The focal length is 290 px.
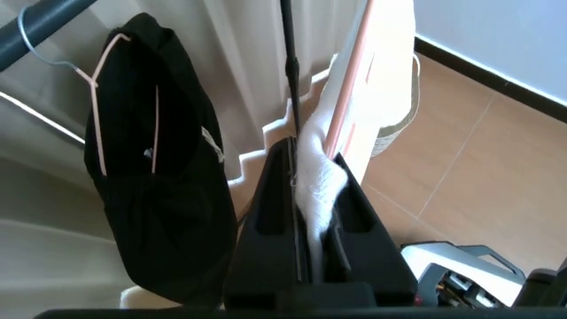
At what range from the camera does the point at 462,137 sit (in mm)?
1363

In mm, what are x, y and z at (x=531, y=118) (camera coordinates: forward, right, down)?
(1341, 1181, -195)

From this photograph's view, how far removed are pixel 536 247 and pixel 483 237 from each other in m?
0.187

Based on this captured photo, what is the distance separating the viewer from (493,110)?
54.58 inches

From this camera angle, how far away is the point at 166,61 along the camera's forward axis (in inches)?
16.58

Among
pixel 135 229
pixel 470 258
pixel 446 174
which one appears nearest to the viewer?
pixel 135 229

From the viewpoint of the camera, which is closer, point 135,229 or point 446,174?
point 135,229

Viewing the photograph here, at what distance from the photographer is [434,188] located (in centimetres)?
129.3

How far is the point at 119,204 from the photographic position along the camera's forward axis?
32.2cm

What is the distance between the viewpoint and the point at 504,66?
1332 mm

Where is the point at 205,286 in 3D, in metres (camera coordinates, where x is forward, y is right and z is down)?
(0.475, -0.126, 0.211)

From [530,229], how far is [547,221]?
8.2cm

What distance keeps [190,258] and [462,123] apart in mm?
1442

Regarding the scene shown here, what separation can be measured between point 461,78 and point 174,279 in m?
1.644

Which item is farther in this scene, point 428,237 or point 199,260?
point 428,237

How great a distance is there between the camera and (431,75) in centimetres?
152.4

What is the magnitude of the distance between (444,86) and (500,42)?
286 mm

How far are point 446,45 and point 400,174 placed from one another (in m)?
0.727

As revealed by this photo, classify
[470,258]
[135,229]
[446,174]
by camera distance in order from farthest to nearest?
[446,174], [470,258], [135,229]

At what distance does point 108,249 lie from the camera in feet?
2.889

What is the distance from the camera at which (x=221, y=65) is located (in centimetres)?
84.9

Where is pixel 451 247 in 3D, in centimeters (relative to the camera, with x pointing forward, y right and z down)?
(97.1, 58.2, 30.0)
